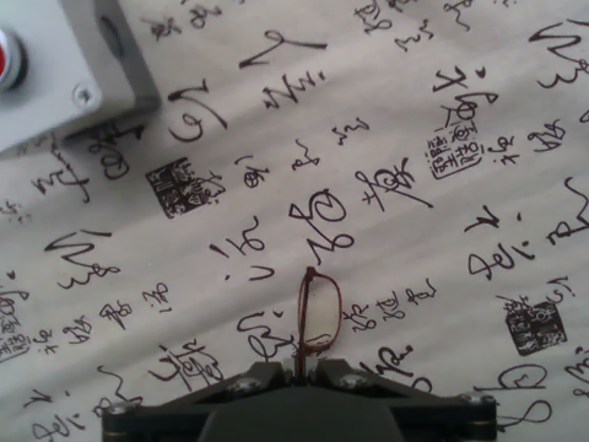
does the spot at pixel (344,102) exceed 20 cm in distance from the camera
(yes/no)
yes
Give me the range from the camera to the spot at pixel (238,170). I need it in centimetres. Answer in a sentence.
The distance from the camera to the spot at pixel (238,170) comes out to 33.1 cm.
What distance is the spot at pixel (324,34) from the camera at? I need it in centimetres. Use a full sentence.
Relative to the camera, the spot at pixel (324,34) sits at a depth of 31.0 cm.
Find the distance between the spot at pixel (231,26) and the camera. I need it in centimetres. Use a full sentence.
In this image, the depth of the spot at pixel (231,26) is roughly 31.4 cm.
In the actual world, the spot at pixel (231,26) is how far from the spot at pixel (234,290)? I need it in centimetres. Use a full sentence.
The spot at pixel (231,26) and the spot at pixel (234,290) sit about 15.7 cm from each other.
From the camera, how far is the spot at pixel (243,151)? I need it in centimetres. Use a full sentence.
The camera depth at the spot at pixel (243,151) is 32.9 cm.
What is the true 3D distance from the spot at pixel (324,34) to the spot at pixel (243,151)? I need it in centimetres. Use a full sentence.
The distance separating the spot at pixel (324,34) and the spot at pixel (243,151) is roughly 8.1 cm.
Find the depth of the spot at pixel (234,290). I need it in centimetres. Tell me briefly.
The depth of the spot at pixel (234,290) is 34.7 cm.
